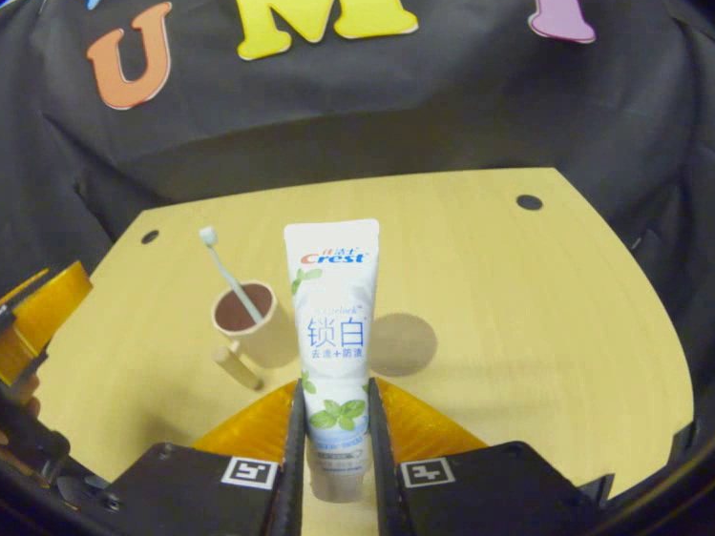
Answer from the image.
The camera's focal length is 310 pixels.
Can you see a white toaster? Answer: no
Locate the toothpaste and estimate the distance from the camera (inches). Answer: 331,316, 4.6 in
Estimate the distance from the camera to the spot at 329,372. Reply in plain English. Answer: It's 4.5 in away.
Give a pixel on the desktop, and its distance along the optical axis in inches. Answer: 541,297, 14.5 in
